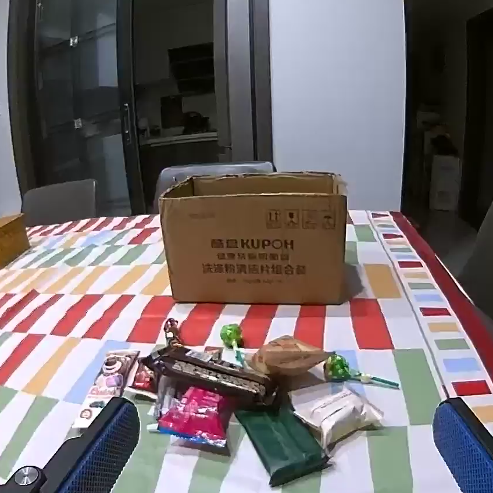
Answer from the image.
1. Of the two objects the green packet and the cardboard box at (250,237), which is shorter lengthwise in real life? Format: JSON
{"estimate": "green packet"}
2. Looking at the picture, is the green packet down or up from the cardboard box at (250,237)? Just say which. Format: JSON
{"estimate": "down"}
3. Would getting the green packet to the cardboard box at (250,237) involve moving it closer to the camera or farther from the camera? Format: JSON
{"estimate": "farther"}
